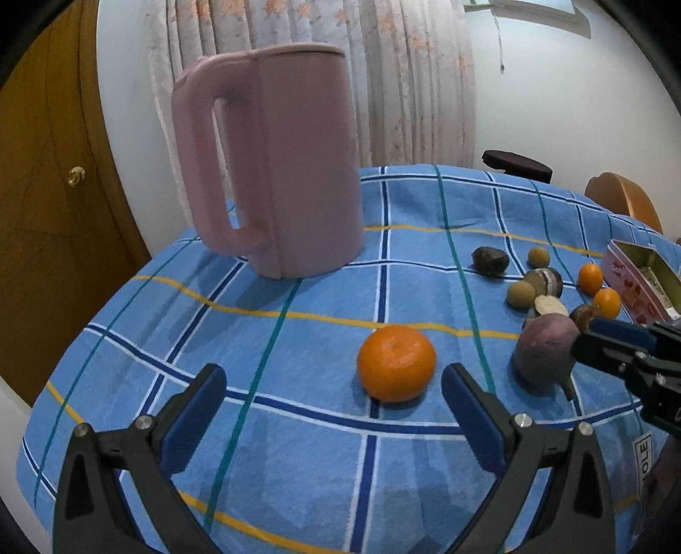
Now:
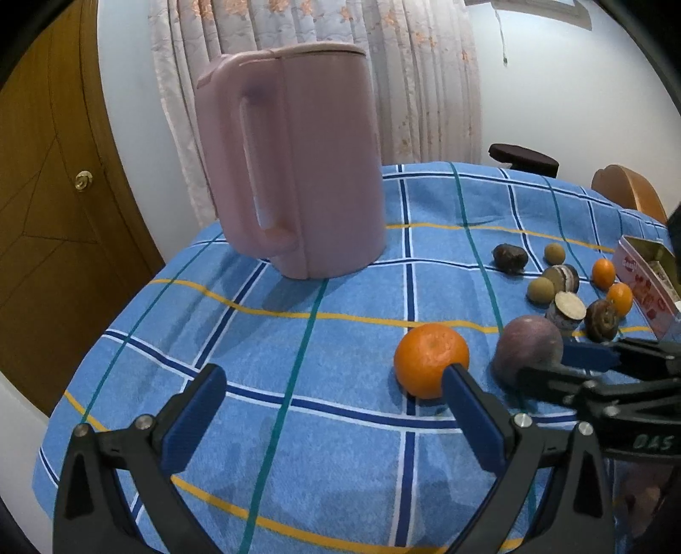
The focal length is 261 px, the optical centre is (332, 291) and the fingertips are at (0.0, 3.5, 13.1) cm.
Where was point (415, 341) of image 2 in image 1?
[378, 343]
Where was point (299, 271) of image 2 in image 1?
[273, 270]
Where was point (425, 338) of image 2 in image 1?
[387, 340]
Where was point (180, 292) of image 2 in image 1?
[158, 289]
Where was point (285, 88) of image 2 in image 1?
[260, 90]
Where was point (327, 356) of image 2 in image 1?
[293, 355]
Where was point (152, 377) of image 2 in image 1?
[126, 370]
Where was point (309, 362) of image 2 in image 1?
[275, 361]
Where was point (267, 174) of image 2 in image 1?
[242, 175]
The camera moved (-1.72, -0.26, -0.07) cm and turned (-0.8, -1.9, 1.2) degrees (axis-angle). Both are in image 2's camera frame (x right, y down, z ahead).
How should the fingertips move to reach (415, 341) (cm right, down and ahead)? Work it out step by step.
Match in image 1: (378, 343)
Lens distortion: too large to triangulate
Estimated depth ≈ 14.5 cm
Right of the camera ≈ 4.9 cm
Down from the camera ≈ 2.9 cm
Offset = (right, down, depth) - fingertips = (4.9, 2.9, 14.5) - (0.0, 3.5, 13.1) = (4.9, -0.6, 1.4) cm
Would closing now pinch that exact spot? maybe
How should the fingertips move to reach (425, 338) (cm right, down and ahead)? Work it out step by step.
Match in image 1: (387, 340)
Lens distortion: too large to triangulate
Estimated depth ≈ 14.5 cm
Right of the camera ≈ 5.5 cm
Down from the camera ≈ 2.8 cm
Offset = (right, down, depth) - fingertips = (5.5, 2.8, 14.5) - (0.0, 3.5, 13.1) = (5.5, -0.7, 1.4) cm
Would closing now pinch that exact spot? no
